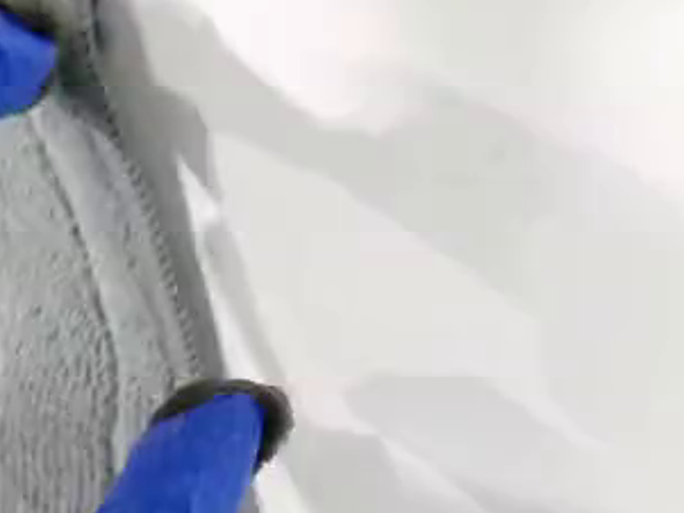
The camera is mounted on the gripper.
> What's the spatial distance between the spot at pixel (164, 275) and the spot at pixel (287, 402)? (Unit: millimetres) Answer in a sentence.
Measured point to point, the spot at pixel (164, 275) and the spot at pixel (287, 402) are 26 millimetres apart.
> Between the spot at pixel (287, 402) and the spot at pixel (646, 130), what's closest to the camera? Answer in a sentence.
When the spot at pixel (287, 402) and the spot at pixel (646, 130) are compared by distance to the camera, the closer is the spot at pixel (646, 130).
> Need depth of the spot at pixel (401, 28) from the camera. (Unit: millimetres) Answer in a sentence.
Along the camera's viewing axis, the spot at pixel (401, 28) is 121 millimetres out.
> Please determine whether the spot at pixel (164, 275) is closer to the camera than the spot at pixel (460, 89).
No
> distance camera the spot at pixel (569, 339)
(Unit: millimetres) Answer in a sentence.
The image puts the spot at pixel (569, 339) at a depth of 129 millimetres.
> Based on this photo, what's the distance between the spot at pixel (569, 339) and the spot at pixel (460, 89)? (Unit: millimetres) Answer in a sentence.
From the spot at pixel (569, 339) to the spot at pixel (460, 89) it is 34 millimetres.
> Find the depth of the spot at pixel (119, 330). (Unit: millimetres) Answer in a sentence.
Seen from the camera, the spot at pixel (119, 330) lies at a depth of 148 millimetres.
